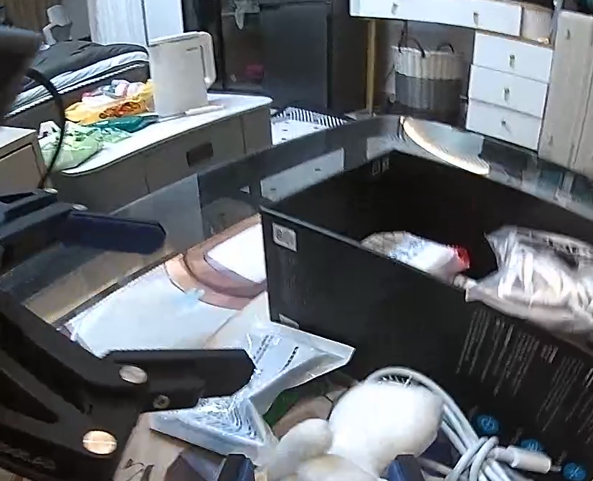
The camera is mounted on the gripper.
(1) depth of the spot at pixel column 348, row 60
Answer in m.
Solution: 2.217 m
(2) From the spot at pixel column 348, row 60, how far is the spot at pixel column 133, row 280? Answer in m.
Solution: 2.208 m
(3) What's the range from the camera to the spot at pixel column 133, row 280? Answer in m.
Solution: 0.287 m
(4) The spot at pixel column 138, row 87 or the spot at pixel column 385, row 112: which one is farther away from the camera?
Solution: The spot at pixel column 385, row 112
(5) I need to know which is nearer the camera, the spot at pixel column 367, row 285 or the spot at pixel column 320, row 187.
Solution: The spot at pixel column 367, row 285
